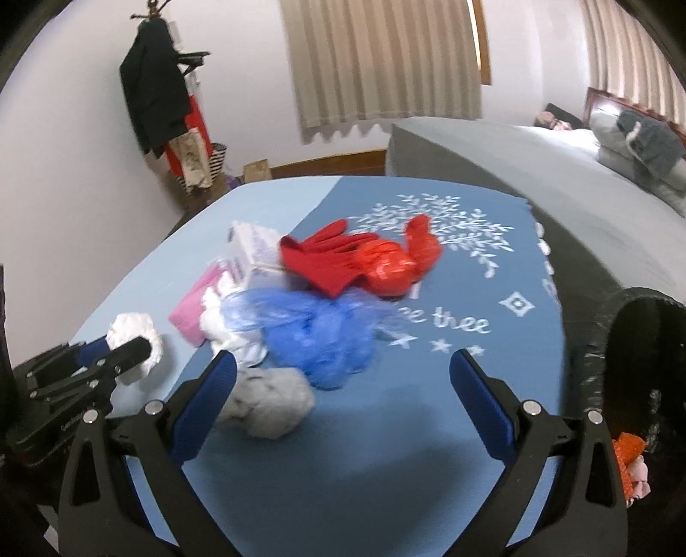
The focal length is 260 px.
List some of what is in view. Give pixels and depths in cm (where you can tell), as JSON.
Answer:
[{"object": "grey ball", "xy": [268, 403], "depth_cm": 13.2}, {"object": "black-lined trash bin", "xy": [643, 369]}]

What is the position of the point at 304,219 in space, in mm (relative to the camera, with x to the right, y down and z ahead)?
(-56, -86, 357)

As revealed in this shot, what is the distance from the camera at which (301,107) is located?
1636mm

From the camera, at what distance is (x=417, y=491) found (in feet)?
0.348

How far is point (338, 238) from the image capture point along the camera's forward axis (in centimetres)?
28.3

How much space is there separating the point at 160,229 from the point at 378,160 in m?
1.710

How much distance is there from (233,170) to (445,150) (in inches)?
69.04

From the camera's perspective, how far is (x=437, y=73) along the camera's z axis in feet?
4.866

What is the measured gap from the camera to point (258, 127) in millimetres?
1740

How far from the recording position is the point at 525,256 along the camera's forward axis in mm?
239

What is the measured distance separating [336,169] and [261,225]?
1.865 m

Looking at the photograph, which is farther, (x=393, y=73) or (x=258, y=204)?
(x=393, y=73)

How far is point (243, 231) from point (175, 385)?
0.522 feet

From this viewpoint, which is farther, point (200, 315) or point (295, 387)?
point (200, 315)

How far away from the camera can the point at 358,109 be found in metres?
1.708

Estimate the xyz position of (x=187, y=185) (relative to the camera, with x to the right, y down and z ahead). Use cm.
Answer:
(-82.8, -50.3, 113.3)

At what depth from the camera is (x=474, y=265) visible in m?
0.241

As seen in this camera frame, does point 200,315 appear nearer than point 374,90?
Yes
